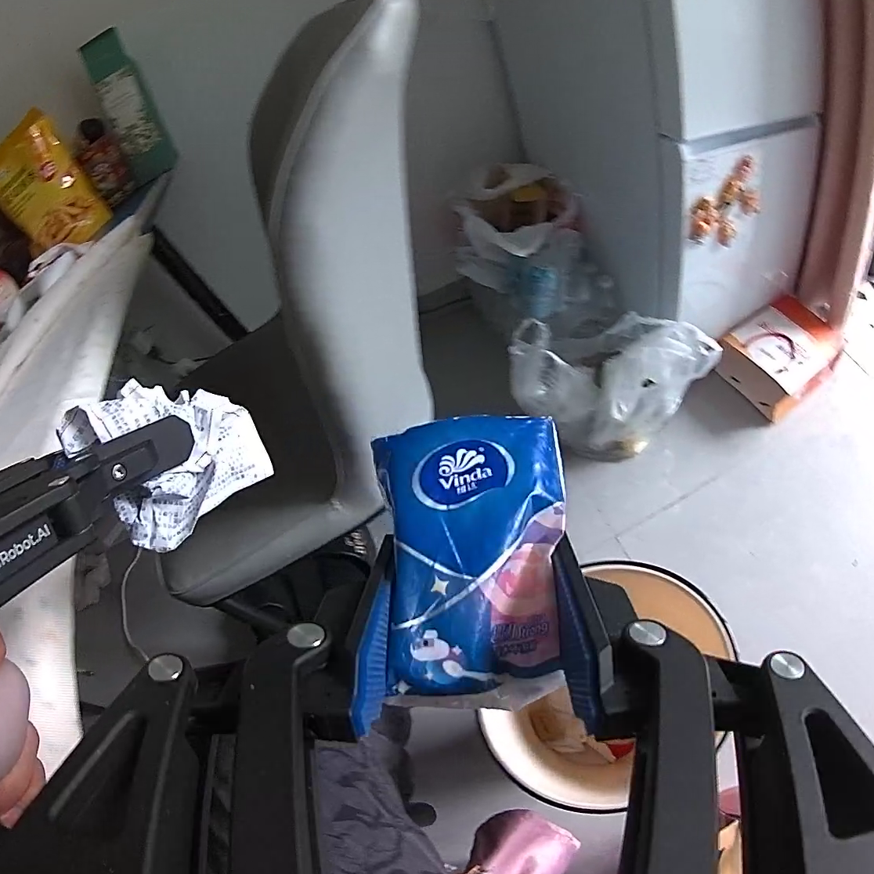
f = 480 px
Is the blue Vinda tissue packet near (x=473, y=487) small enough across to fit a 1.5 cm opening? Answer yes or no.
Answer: No.
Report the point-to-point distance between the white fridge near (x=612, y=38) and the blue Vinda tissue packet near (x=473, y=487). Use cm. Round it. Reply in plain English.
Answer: From the white fridge near (x=612, y=38) to the blue Vinda tissue packet near (x=473, y=487) it is 78 cm.
